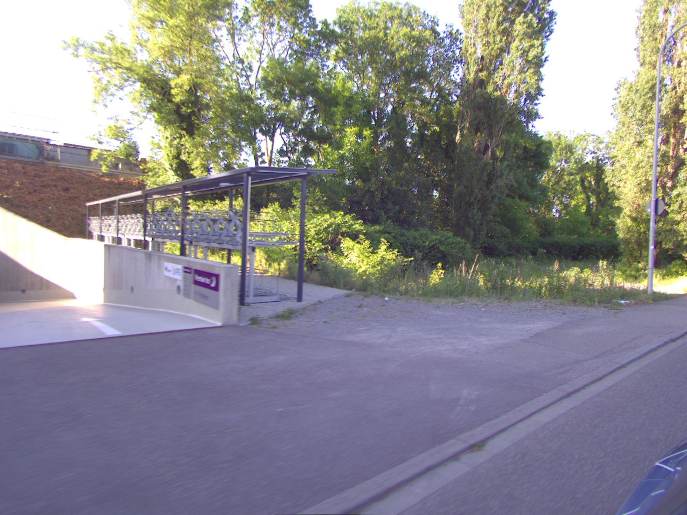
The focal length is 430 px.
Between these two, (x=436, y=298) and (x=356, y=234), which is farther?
(x=356, y=234)

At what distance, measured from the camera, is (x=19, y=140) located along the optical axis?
3311 centimetres

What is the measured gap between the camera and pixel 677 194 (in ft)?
82.4

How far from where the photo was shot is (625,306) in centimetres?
1206

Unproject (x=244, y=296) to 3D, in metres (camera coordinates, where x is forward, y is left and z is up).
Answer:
(9.62, 2.25, -0.85)

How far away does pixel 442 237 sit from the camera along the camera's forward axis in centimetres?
2941

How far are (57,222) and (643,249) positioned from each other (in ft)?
123

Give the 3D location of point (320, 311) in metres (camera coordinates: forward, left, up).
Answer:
(9.10, 0.48, -1.10)

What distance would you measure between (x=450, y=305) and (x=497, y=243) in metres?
38.2

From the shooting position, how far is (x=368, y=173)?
3408 cm

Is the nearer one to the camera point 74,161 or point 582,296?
point 582,296

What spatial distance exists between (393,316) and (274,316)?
101 inches

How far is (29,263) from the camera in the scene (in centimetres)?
2077

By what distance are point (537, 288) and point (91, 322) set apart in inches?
535

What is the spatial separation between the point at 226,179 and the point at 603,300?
11.9m

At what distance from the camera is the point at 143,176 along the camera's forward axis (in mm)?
32380

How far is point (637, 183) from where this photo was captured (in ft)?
84.9

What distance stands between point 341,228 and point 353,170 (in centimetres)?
1015

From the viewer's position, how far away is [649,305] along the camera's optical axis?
12.3m

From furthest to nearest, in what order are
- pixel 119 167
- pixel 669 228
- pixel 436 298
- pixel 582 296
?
1. pixel 119 167
2. pixel 669 228
3. pixel 582 296
4. pixel 436 298

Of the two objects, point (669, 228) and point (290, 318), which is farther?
point (669, 228)

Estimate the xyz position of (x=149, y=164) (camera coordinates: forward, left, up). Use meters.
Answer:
(32.12, 14.89, 6.91)

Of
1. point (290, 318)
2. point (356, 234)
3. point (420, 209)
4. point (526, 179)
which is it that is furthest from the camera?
point (526, 179)
